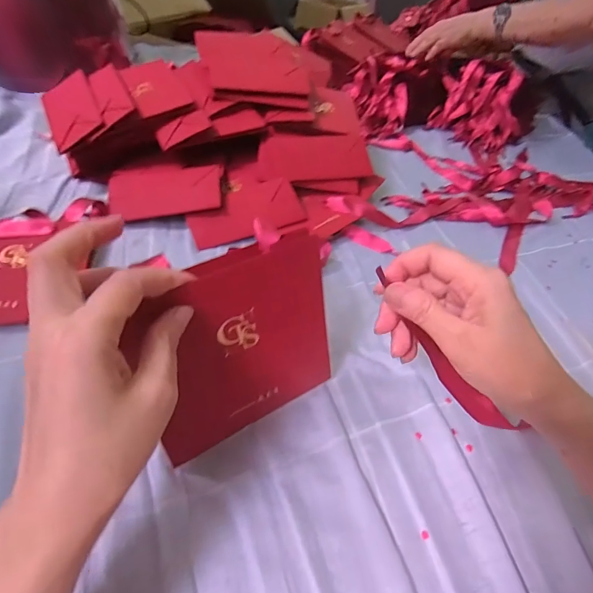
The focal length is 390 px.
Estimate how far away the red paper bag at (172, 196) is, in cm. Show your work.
Edges: (108, 199), (221, 182)
Actual size ≈ 14.3 cm
Size in the image = sqrt((221 - 108)^2 + (199 - 182)^2) = 114 px
Depth = focal length * actual size / size in the image = 390 * 14.3 / 114 = 48.9 cm
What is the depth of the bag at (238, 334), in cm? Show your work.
Edges: (122, 351), (320, 251)
Actual size ≈ 15.5 cm
Size in the image = sqrt((320 - 122)^2 + (351 - 251)^2) = 222 px
Depth = focal length * actual size / size in the image = 390 * 15.5 / 222 = 27.2 cm
